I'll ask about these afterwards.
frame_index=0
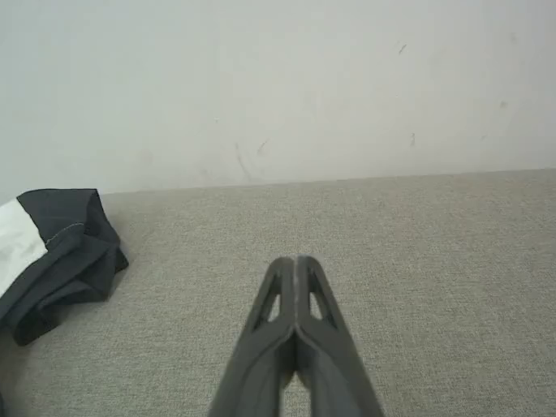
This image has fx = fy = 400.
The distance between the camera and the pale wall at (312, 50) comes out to 0.528m.
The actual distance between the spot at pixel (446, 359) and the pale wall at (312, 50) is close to 0.421m.
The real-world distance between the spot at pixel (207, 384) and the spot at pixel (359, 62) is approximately 0.441m.
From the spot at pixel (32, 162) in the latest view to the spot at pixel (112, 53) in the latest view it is 0.228m.
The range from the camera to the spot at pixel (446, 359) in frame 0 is 0.242m.
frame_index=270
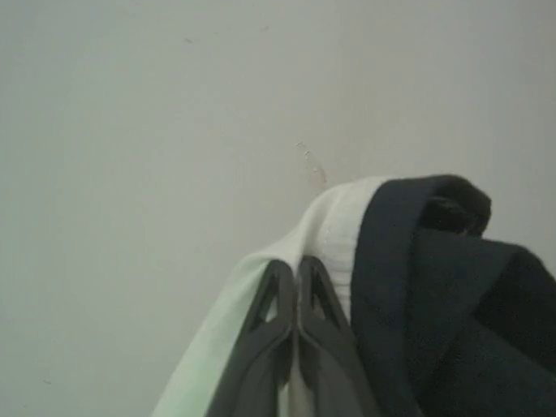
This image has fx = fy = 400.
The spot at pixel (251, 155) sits 0.436m from the camera.
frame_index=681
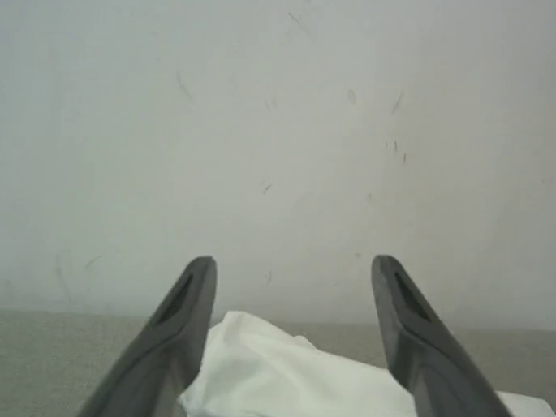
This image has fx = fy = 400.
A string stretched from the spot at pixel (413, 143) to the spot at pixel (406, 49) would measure 0.119m.
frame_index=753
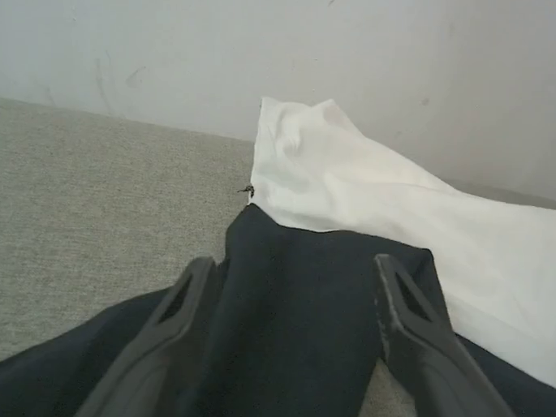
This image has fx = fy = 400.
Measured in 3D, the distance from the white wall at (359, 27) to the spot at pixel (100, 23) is 0.277m.
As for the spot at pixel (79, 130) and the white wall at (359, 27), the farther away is the white wall at (359, 27).
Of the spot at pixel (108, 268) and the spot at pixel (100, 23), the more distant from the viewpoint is the spot at pixel (100, 23).
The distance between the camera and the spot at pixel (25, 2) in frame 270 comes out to 0.407m.
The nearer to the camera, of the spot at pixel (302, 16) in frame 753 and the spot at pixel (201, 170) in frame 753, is the spot at pixel (201, 170) in frame 753.
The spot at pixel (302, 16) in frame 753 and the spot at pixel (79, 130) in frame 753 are 0.266m apart.
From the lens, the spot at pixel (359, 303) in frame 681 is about 0.593m away.
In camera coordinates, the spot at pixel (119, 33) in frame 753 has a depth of 0.436m.
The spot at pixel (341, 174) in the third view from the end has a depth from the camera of 0.446m.
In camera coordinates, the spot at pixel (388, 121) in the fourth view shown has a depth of 0.516m.
